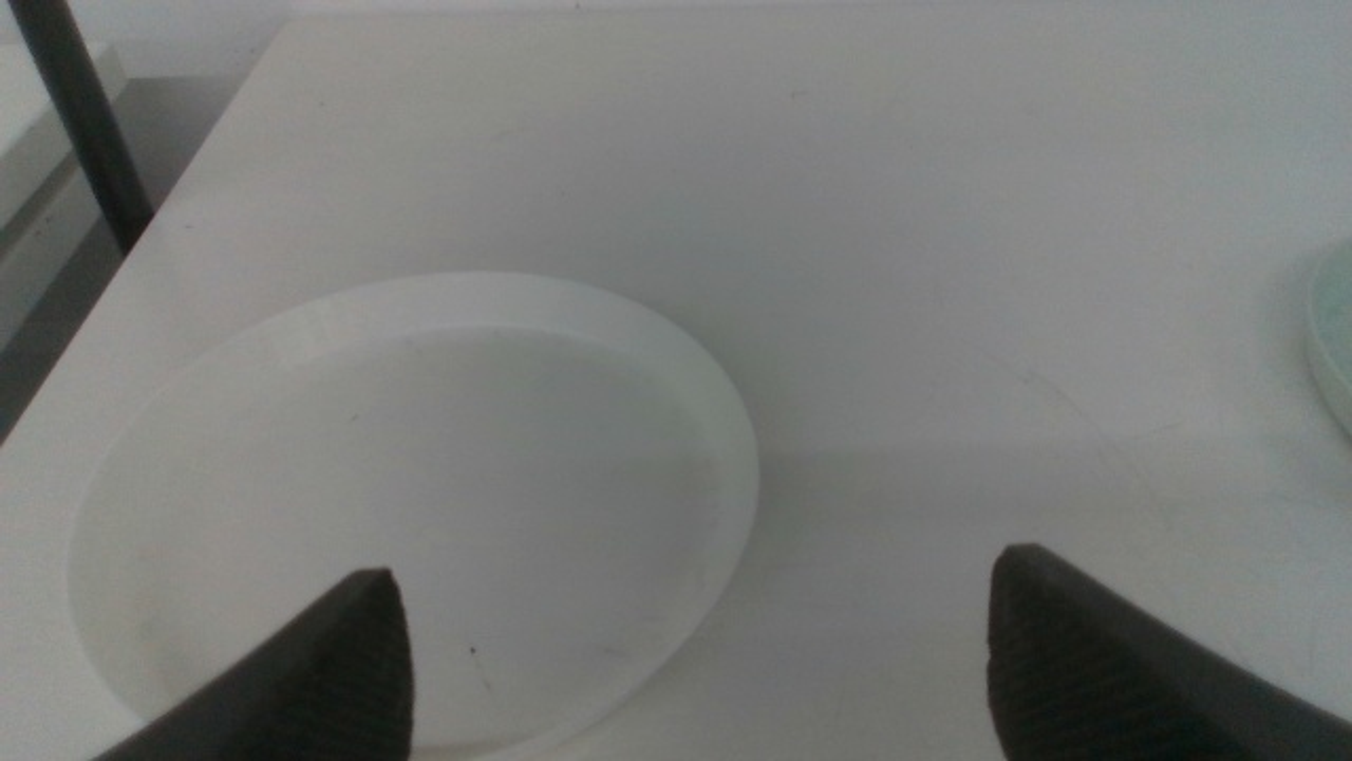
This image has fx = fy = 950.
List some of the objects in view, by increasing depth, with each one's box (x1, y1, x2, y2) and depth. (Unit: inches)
1. white oval plate: [70, 273, 758, 759]; 11.4 in
2. black pole: [11, 0, 154, 254]; 15.7 in

